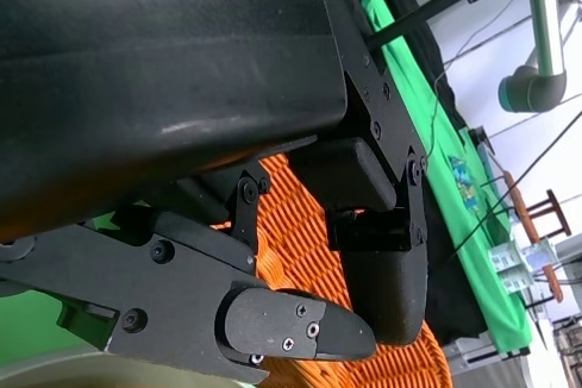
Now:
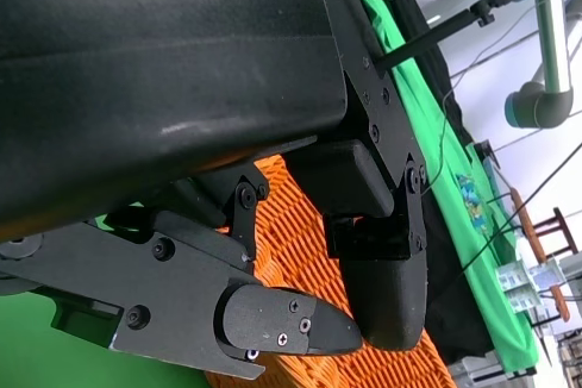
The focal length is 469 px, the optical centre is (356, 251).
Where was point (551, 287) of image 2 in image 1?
[544, 267]
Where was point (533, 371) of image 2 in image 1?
[527, 352]
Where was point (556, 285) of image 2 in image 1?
[549, 265]
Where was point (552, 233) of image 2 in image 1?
[546, 215]
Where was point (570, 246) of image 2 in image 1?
[564, 228]
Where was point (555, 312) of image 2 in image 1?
[549, 293]
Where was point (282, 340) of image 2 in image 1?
moved
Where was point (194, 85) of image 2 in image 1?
on the gripper
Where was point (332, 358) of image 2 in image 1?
hidden
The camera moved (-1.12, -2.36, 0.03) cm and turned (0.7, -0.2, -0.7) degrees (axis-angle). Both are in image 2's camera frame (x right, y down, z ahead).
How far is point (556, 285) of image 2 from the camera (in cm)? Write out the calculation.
Same point in image 1: (549, 265)
Lens distortion: small
Corrected for the turn = (549, 265) rotated by (-0.7, 0.2, 0.7) degrees = (551, 273)
Parallax in y = 273 - 285 = -12 px
Pixels from centre = 273 - 251 = 22 px
Depth = (focal length * move down - pixels from centre * move ahead) / parallax = (469 * (-2.36) - 22 * 0.03) / (-12) = (-1106.84 - 0.66) / (-12) = -1107.5 / (-12) = 92.3 cm
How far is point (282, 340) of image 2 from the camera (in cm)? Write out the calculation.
Same point in image 1: it moved, so can't triangulate
Estimated depth: about 12.8 cm
